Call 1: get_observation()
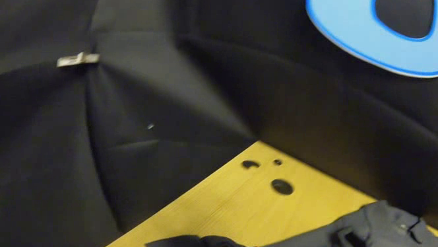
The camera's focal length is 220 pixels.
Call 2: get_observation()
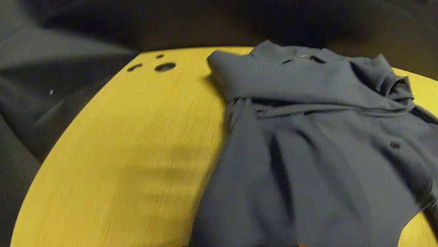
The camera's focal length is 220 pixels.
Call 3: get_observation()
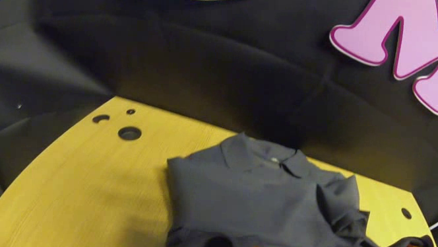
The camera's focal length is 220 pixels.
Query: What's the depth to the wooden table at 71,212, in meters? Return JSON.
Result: {"answer_m": 0.244}
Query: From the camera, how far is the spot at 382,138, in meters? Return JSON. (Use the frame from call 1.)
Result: {"answer_m": 0.327}
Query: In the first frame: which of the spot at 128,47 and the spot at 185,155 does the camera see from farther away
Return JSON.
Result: {"answer": "spot at 185,155"}
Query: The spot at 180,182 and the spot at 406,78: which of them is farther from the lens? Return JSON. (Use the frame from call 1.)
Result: {"answer": "spot at 180,182"}
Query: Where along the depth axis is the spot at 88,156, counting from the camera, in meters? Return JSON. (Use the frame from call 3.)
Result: {"answer_m": 0.371}
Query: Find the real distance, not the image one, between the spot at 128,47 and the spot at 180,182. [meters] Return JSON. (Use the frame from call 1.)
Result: {"answer_m": 0.469}
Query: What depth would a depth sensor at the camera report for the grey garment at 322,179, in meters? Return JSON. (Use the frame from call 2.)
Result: {"answer_m": 0.193}
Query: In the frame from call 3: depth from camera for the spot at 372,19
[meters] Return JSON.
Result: {"answer_m": 0.241}
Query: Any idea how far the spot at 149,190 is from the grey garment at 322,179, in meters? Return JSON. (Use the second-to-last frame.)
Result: {"answer_m": 0.186}
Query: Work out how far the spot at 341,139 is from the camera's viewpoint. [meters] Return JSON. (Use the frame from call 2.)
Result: {"answer_m": 0.233}
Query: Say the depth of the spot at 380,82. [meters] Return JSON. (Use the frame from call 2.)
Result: {"answer_m": 0.287}
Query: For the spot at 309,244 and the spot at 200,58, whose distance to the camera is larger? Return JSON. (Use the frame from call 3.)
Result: {"answer": "spot at 200,58"}
